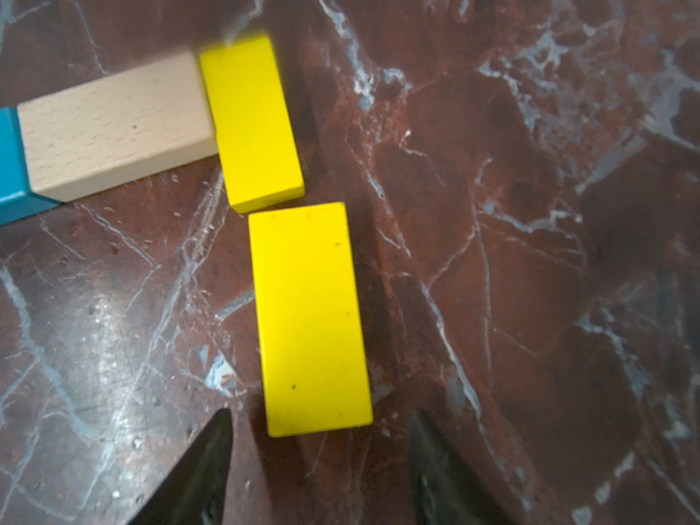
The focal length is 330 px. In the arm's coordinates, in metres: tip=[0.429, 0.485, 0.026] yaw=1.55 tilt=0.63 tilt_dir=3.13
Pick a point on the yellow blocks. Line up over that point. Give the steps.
Yellow blocks: pixel (306, 315)
Going straight down, the gripper lands at: (320, 421)
Error right in the image ≈ -0.004 m
Error up in the image ≈ 0.028 m
Image right, in the arm's axes = (cos(yaw), sin(yaw)) = (cos(1.55), sin(1.55)) = (0.021, 1.000)
Image up, in the arm's axes = (-sin(yaw), cos(yaw)) = (-1.000, 0.021)
Move = error right × image right + error up × image up = -0.004 × (0.021, 1.000) + 0.028 × (-1.000, 0.021) = (-0.028, -0.003) m
Target = tip + move = (0.429, 0.485) + (-0.028, -0.003) = (0.401, 0.482) m
Length of the move = √((-0.028)² + (-0.003)²) = 0.028 m
Lined up before the move (within 0.02 m)? 0.028 ≥ 0.02, so no
